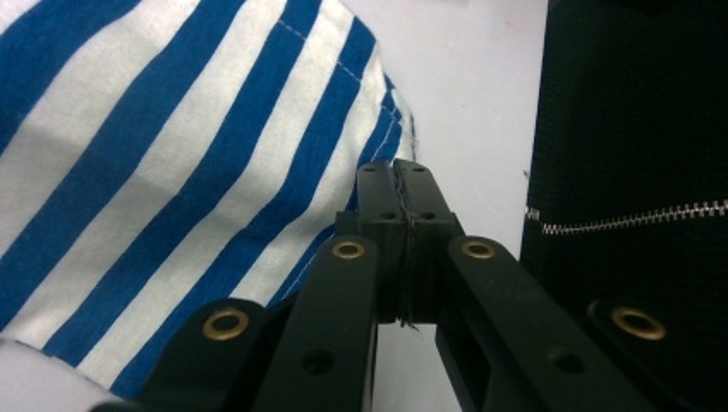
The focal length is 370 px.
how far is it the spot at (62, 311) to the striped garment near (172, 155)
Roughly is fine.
~5 centimetres
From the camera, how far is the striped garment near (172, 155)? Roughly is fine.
~11 centimetres
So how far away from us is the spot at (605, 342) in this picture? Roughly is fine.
~6 centimetres
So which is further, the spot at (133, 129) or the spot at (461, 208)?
the spot at (461, 208)
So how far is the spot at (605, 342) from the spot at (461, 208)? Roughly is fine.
~8 centimetres
